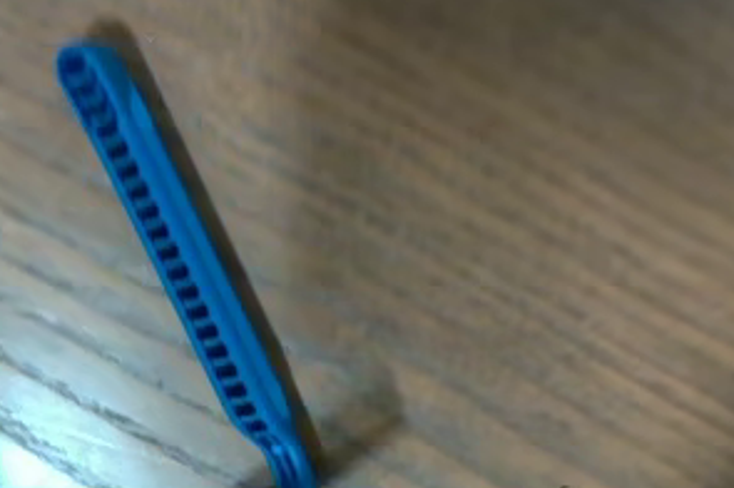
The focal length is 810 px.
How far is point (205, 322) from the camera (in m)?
0.164
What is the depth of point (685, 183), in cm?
17.7
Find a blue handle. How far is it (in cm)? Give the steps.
Location: (90, 70)
Endpoints: (171, 294), (224, 267)
Apparent span = sqrt((224 - 171)^2 + (294 - 267)^2) = 59 px
True span: about 1.2 cm
Depth = focal length * true span / apparent span = 810 * 1.2 / 59 = 16.5 cm
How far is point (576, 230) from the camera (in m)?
0.176
